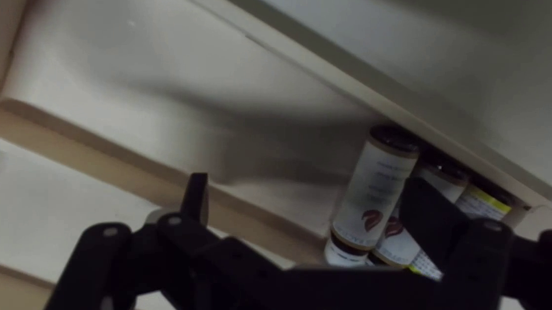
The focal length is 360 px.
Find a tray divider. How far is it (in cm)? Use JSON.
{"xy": [84, 152], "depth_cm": 16.1}
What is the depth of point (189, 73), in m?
0.154
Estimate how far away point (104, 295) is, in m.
0.083
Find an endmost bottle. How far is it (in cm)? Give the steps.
Pixel: (375, 190)
Edge pixels: (347, 189), (393, 209)
Size in pixels = √((393 − 347)² + (209 − 189)²) = 50 px
Actual size ≈ 2.3 cm
Distance = focal length × actual size ÷ size in pixels = 360 × 2.3 ÷ 50 = 16.6 cm
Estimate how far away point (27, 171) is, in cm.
16.5
